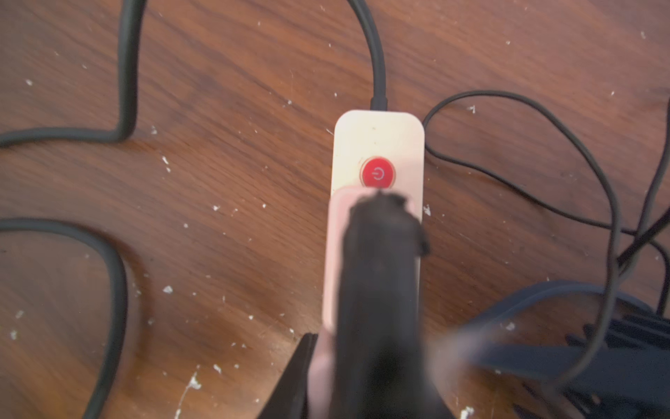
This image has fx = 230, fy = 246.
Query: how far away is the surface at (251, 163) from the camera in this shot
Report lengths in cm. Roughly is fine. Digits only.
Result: 14
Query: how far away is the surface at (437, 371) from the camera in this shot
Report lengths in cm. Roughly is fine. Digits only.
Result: 13
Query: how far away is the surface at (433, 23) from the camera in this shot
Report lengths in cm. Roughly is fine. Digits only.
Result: 14
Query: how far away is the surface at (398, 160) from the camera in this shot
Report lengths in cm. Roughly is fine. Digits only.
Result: 11
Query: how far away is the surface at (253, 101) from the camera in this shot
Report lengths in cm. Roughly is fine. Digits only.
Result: 14
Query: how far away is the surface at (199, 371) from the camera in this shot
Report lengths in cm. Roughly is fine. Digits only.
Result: 13
